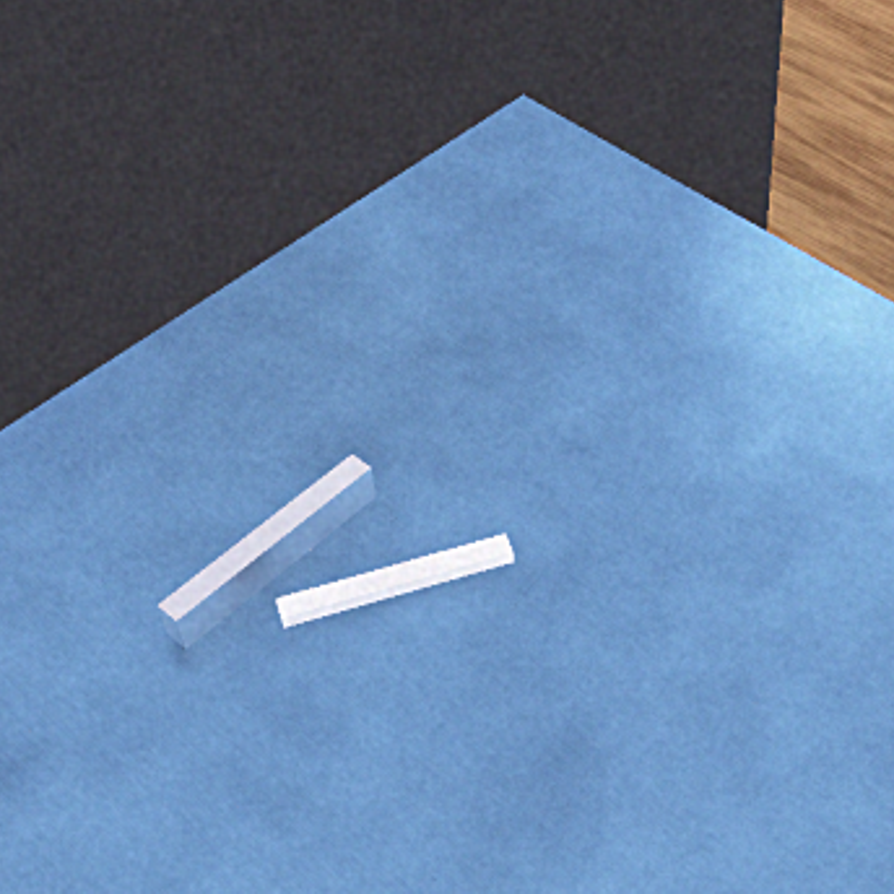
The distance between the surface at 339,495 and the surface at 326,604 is 2 inches.
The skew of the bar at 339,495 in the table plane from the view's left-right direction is 45°.
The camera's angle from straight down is 42°.
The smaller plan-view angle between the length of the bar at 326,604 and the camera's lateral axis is 16°.
